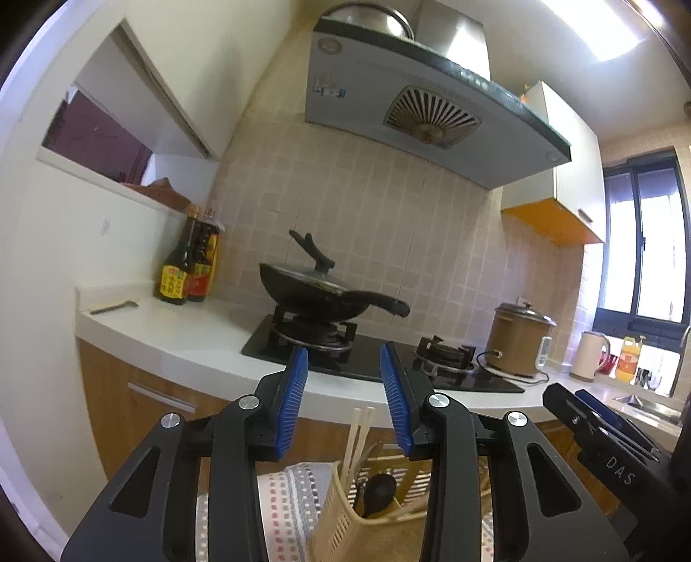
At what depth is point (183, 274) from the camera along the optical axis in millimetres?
608

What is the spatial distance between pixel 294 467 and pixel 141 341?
0.315 metres

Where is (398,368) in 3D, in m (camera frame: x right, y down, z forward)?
(0.020, 0.031, 0.095)

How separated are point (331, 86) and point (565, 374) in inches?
62.64

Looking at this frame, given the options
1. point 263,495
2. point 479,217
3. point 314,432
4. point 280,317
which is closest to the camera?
point 263,495

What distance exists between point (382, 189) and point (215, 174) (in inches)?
25.71

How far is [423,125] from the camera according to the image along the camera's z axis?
0.765 m

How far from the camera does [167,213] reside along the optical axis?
1.996 feet

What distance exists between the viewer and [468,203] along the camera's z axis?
1.059 meters

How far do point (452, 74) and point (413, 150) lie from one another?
0.480 meters

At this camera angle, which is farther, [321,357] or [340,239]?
[340,239]

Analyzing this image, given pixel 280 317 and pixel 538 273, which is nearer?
pixel 280 317

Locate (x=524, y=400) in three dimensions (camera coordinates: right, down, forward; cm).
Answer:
(44.8, 28.5, 51.1)

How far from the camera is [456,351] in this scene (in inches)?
29.57

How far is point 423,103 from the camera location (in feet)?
2.249

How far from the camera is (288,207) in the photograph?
93.7 centimetres

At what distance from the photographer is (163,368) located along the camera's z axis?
341 millimetres

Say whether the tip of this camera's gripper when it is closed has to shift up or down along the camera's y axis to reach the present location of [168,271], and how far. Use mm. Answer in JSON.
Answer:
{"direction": "up", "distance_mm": 74}

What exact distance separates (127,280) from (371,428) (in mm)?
629

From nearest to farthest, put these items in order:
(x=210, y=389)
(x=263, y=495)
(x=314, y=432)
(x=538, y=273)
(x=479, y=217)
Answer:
(x=263, y=495), (x=210, y=389), (x=314, y=432), (x=479, y=217), (x=538, y=273)

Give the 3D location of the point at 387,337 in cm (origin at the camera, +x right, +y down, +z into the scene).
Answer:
(16.4, 20.0, 102.7)

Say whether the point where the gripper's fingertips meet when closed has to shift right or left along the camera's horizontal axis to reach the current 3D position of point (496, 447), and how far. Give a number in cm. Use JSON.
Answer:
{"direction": "right", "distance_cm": 4.6}

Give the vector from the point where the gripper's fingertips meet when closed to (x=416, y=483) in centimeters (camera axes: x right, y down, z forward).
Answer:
(7.5, 17.2, 8.6)

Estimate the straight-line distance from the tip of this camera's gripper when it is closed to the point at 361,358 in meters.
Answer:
0.508

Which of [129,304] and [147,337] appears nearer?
[147,337]

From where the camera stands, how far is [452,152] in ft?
3.045

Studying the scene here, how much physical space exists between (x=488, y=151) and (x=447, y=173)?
251 millimetres
